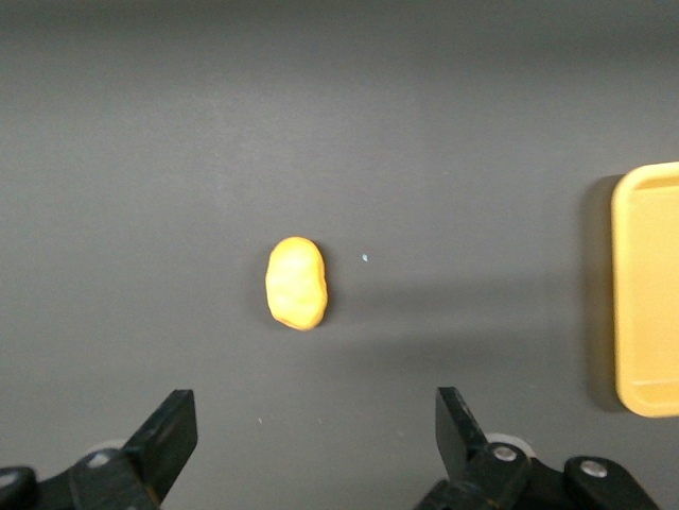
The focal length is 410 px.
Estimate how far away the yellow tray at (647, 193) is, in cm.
42.5
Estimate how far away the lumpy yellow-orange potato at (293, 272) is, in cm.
40.6
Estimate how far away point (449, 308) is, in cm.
44.4
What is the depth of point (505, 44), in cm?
41.6
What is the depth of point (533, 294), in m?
0.441
